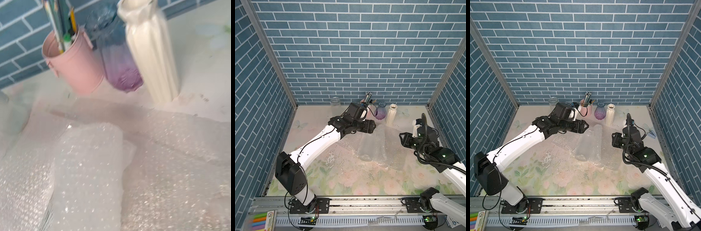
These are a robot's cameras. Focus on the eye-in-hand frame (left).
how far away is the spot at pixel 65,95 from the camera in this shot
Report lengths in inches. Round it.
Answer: About 21 in.
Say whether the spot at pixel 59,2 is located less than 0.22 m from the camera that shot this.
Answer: Nope.
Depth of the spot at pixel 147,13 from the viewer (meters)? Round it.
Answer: About 0.28 m.
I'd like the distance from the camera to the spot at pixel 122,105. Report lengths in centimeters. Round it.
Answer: About 45 cm.
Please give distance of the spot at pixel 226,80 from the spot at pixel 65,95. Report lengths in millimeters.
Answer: About 367 mm.
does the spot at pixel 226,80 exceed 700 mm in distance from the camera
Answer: Nope.
